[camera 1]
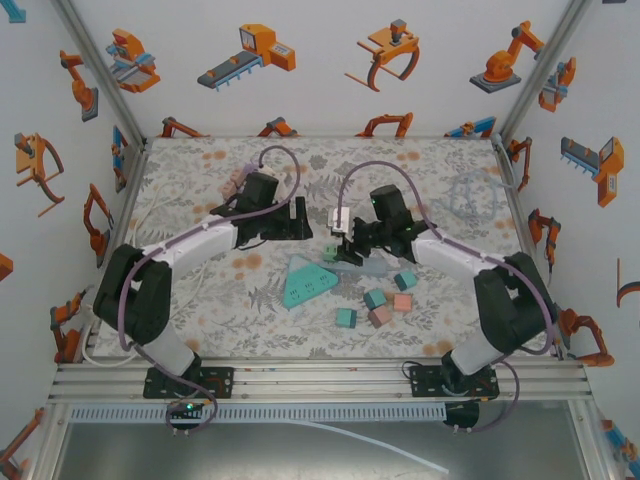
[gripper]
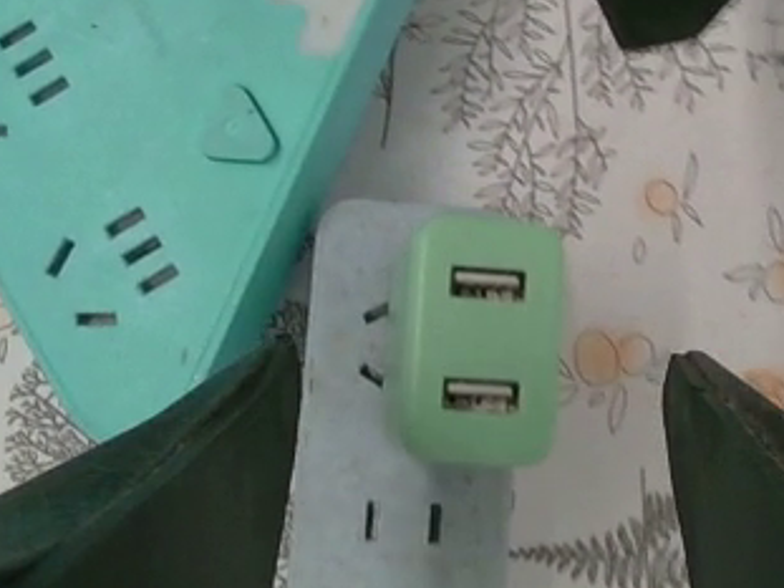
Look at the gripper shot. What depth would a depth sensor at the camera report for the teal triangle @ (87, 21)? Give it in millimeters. 189
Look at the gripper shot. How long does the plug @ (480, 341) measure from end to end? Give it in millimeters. 40
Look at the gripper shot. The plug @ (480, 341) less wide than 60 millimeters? yes
